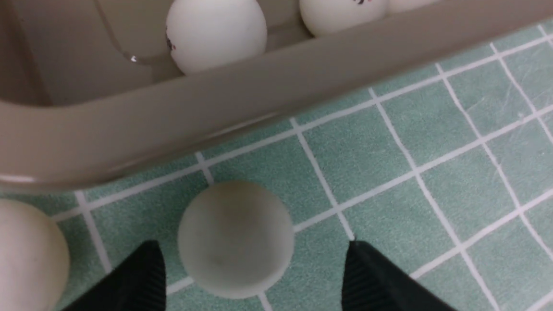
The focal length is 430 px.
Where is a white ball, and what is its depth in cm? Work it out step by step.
Position in the image: (216, 24)
Opposite edges: (166, 36), (262, 11)
Span in the image = sqrt((262 - 166)^2 + (36 - 11)^2) = 99 px
Physical span ≈ 3.7 cm
Distance = focal length * physical span / span in the image = 430 * 3.7 / 99 = 16.1 cm
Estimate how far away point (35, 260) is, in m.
0.12
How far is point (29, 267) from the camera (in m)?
0.12
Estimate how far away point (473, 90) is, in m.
0.24
